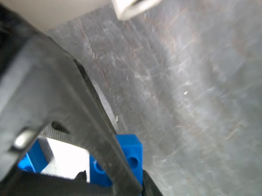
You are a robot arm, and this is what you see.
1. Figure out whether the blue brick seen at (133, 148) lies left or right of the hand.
Right
